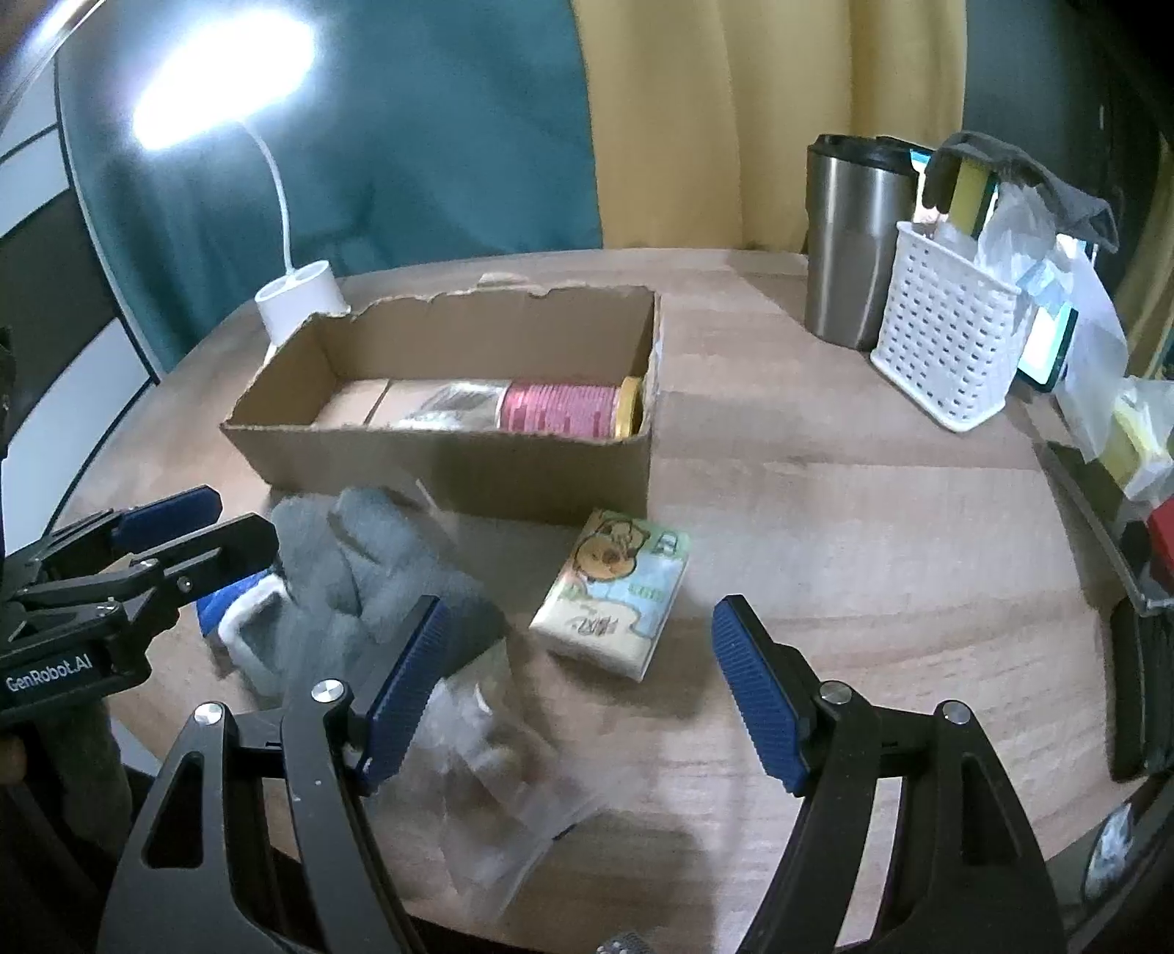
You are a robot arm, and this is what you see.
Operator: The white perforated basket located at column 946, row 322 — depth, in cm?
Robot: ~20.5 centimetres
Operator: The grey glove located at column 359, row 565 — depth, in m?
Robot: ~0.179 metres
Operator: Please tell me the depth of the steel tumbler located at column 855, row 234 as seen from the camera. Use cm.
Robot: ~24.0 centimetres
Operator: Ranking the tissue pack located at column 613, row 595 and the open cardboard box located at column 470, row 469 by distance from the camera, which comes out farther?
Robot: The open cardboard box
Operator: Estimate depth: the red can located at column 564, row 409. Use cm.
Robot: ~19.6 centimetres
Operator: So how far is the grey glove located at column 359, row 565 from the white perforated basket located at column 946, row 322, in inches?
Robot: ~14.1 inches
